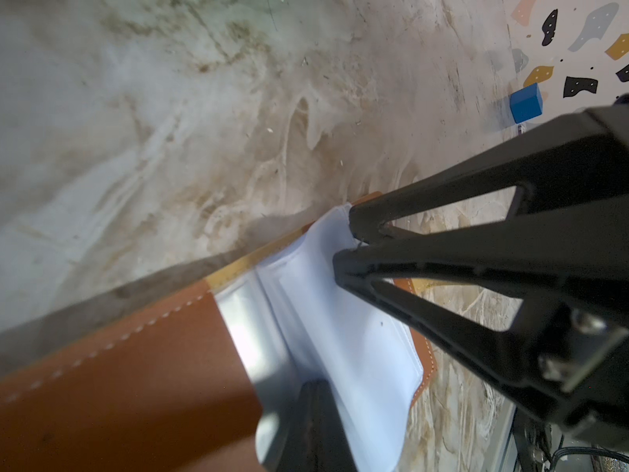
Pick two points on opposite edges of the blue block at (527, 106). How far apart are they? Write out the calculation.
Real size ≈ 4.0 cm
Opposite edges: (521, 90), (532, 118)
Apparent size = √((532 - 521)² + (118 - 90)²) = 30 px
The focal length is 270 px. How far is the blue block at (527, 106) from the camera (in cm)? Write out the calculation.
Depth = focal length · real size / apparent size = 270 · 4.0 / 30 = 36.0 cm
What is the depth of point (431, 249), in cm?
7.5
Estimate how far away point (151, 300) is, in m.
0.07
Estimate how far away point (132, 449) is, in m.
0.06
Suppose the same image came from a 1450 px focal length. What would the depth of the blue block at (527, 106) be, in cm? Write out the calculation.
Depth = focal length · real size / apparent size = 1450 · 4.0 / 30 = 193.3 cm
